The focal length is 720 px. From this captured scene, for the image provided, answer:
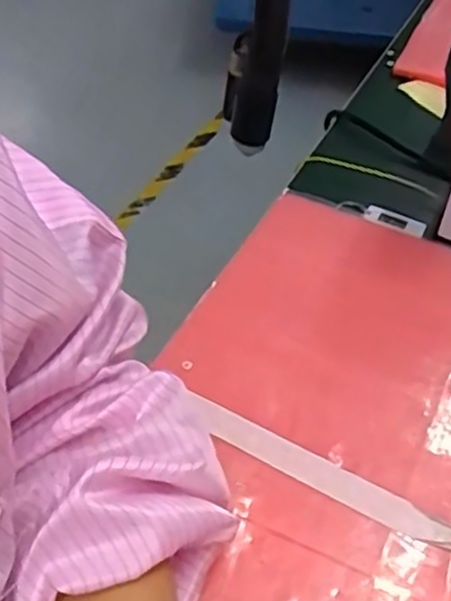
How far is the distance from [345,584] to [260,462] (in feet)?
0.255

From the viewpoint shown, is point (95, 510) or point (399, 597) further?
point (399, 597)

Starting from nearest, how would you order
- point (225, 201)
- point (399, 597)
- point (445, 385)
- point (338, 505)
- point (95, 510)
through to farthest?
point (95, 510) < point (399, 597) < point (338, 505) < point (445, 385) < point (225, 201)

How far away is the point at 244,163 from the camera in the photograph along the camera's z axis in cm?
196.0

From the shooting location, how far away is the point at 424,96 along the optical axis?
704 mm

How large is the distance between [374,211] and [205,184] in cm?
148.3

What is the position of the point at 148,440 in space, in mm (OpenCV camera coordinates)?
(-33, 61, 313)

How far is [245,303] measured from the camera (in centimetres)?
48.8

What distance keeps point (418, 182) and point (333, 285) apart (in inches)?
6.23

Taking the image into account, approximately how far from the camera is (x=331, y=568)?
35.0cm

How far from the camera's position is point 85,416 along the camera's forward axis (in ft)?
1.049

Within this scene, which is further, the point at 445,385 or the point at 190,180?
the point at 190,180

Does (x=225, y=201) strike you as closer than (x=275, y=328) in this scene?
No

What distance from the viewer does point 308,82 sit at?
2.149m

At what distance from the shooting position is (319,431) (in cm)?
40.8

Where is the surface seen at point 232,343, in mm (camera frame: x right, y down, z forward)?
(5, 28, 460)

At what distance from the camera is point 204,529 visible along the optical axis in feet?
0.993

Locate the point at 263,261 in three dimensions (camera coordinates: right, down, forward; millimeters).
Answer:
(28, -28, 515)

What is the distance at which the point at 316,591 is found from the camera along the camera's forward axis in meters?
0.340

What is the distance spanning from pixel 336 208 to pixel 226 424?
22.6 centimetres

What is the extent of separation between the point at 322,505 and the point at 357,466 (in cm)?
3.3

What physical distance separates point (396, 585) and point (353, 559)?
0.078 ft

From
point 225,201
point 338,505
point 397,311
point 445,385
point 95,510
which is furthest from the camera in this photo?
point 225,201
